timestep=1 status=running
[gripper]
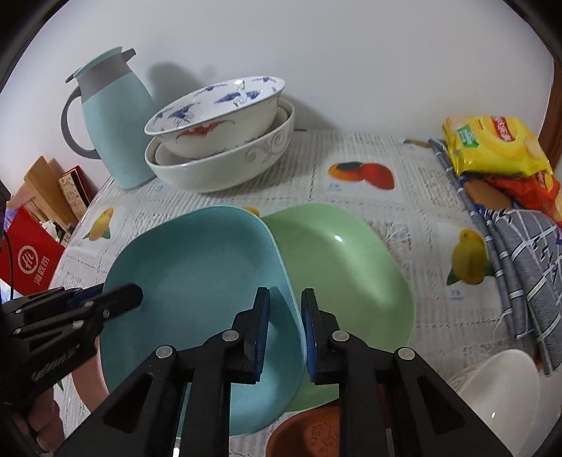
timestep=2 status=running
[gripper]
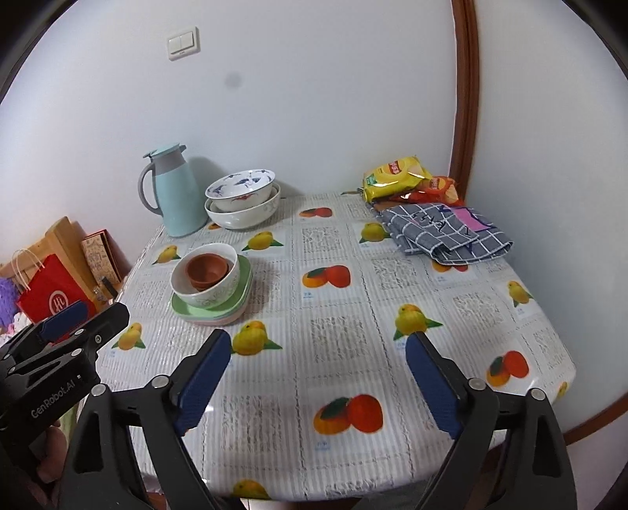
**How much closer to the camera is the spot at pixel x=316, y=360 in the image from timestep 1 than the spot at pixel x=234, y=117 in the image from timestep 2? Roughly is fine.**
456 millimeters

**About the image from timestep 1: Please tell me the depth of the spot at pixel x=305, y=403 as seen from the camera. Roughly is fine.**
99 millimeters

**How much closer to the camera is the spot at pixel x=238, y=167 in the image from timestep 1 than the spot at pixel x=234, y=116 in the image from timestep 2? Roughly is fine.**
328 millimeters

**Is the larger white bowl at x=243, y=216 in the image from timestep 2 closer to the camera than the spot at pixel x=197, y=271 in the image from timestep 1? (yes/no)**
No

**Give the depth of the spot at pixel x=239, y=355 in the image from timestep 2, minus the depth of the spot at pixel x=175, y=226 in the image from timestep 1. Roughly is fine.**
174 millimeters

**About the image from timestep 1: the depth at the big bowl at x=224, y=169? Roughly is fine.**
190 millimeters

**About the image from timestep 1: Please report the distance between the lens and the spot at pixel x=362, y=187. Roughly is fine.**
229 millimeters

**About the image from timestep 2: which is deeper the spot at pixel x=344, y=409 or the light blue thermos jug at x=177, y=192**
The light blue thermos jug at x=177, y=192

